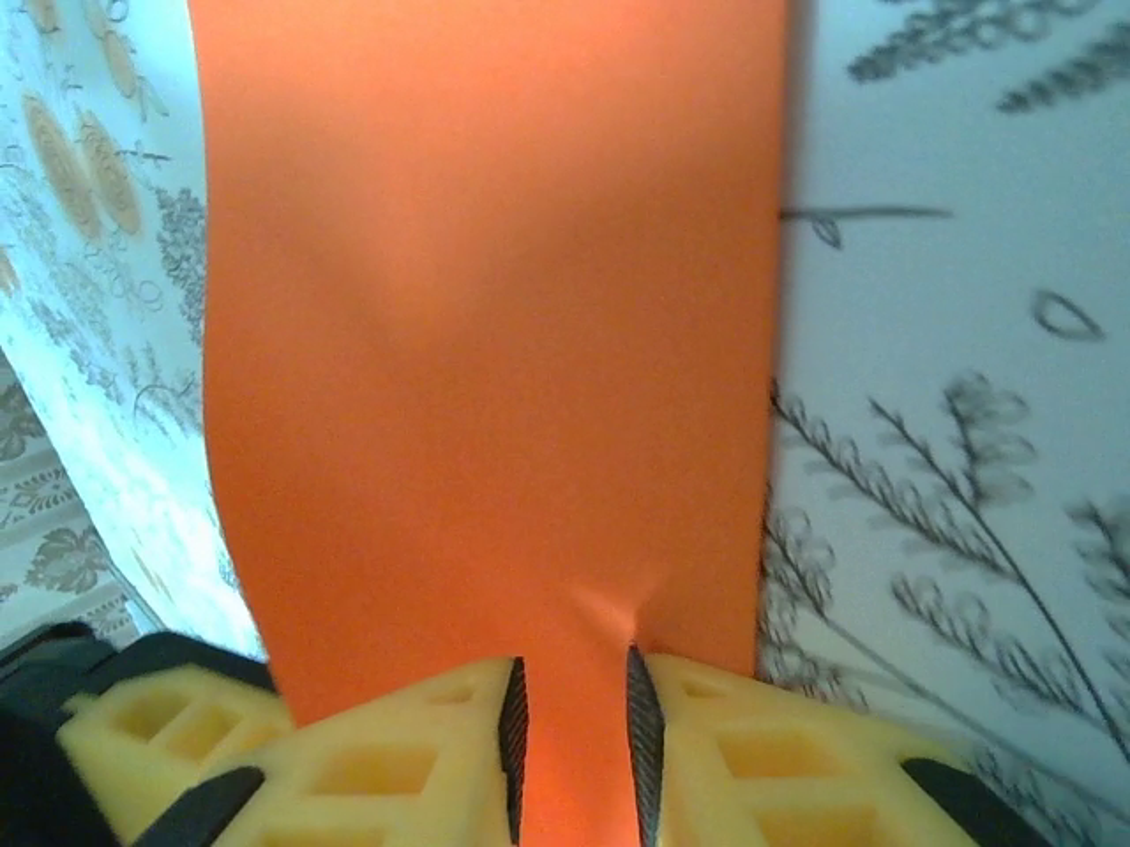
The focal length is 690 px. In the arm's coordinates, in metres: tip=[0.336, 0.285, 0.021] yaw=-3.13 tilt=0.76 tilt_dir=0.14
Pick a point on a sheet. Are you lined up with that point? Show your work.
Sheet: pixel (495, 353)
Going straight down, the gripper lands at: (605, 661)
Gap right in the image: about -0.019 m
Gap up in the image: about 0.041 m
Image right, in the arm's axes = (cos(yaw), sin(yaw)) = (cos(-3.13), sin(-3.13)) = (-1.000, -0.012)
Image up, in the arm's axes = (-sin(yaw), cos(yaw)) = (0.012, -1.000)
Move = gap right * image right + gap up * image up = -0.019 * (-1.000, -0.012) + 0.041 * (0.012, -1.000) = (0.019, -0.041) m
New position = tip + move = (0.336, 0.285) + (0.019, -0.041) = (0.355, 0.244) m
Distance to move = sqrt(0.019^2 + (-0.041)^2) = 0.045 m
Lined up (within 0.02 m)? 0.045 >= 0.02, so no
